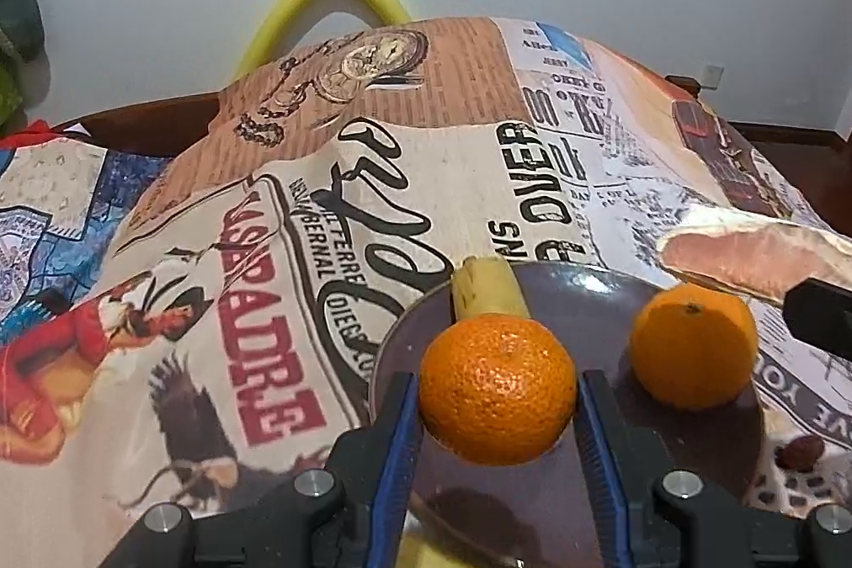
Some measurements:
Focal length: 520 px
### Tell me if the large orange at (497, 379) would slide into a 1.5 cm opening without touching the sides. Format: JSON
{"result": false}

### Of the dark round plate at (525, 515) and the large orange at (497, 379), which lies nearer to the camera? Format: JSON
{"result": "large orange"}

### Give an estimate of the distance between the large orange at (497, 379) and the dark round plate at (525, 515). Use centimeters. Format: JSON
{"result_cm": 12.5}

